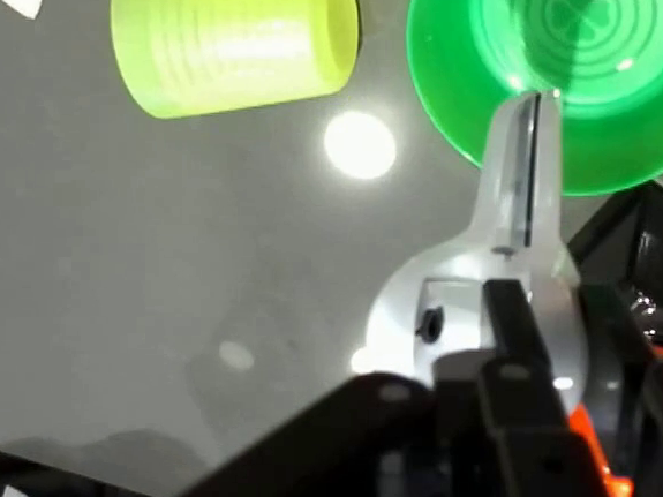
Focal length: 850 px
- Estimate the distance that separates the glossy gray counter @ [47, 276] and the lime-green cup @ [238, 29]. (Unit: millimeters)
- About 323 millimeters apart.
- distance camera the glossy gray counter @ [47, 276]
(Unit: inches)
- Estimated at 23.6 inches.
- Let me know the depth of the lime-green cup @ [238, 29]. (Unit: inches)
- I'd estimate 13.2 inches.
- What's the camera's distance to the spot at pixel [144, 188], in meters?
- The depth is 0.507 meters.
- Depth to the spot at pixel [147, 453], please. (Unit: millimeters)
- Approximately 692 millimeters.
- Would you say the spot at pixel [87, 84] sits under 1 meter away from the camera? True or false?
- True.
